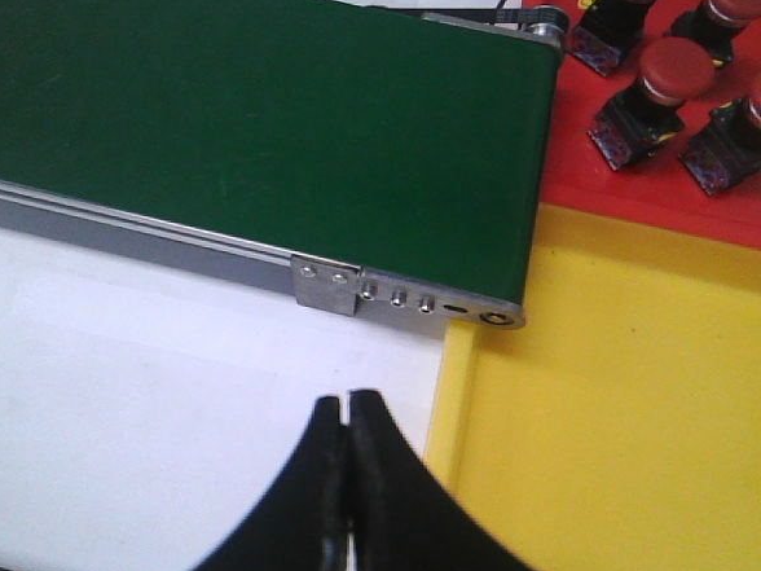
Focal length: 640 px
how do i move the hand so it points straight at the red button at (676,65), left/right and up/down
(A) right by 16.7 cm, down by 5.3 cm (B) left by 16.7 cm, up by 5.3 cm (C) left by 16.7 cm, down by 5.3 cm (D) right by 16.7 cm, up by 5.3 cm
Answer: (D)
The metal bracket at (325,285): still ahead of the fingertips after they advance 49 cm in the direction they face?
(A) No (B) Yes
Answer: (A)
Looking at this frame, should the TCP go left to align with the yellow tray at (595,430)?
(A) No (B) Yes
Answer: (A)
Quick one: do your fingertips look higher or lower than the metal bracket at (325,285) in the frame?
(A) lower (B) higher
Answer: (A)
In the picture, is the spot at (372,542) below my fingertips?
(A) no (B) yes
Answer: (B)
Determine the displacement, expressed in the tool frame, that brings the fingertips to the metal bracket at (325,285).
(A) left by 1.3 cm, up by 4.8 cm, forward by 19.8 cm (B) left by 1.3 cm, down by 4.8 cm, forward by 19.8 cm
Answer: (B)
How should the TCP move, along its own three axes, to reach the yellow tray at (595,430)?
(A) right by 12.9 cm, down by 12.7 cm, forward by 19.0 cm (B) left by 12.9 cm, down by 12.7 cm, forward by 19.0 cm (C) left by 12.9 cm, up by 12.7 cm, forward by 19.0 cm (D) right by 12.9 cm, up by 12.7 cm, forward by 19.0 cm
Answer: (A)
